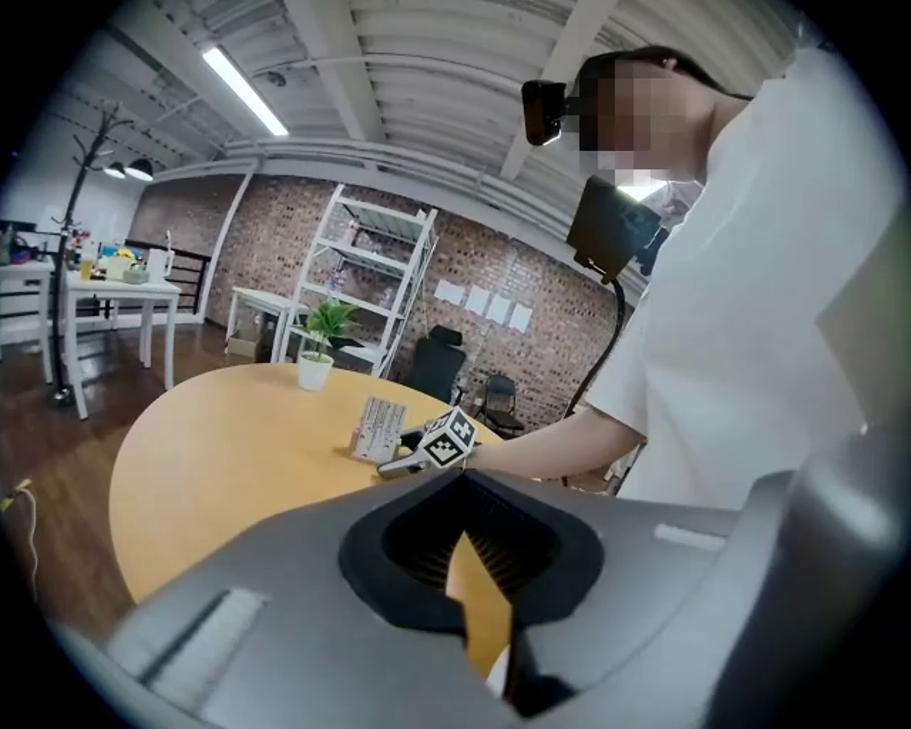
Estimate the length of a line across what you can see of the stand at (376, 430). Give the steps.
True size ≈ 9.8 cm
Edge pixels: (357, 426), (400, 436)
Apparent size = √((400 − 357)² + (436 − 426)²) = 44 px
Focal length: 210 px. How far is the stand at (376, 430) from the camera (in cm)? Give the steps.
Distance from the camera = focal length × true size / apparent size = 210 × 9.8 / 44 = 46.8 cm
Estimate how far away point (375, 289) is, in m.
2.552
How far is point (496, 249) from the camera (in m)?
2.664
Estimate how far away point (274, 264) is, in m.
2.374
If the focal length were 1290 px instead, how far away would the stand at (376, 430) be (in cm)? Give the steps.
Distance from the camera = focal length × true size / apparent size = 1290 × 9.8 / 44 = 287.3 cm
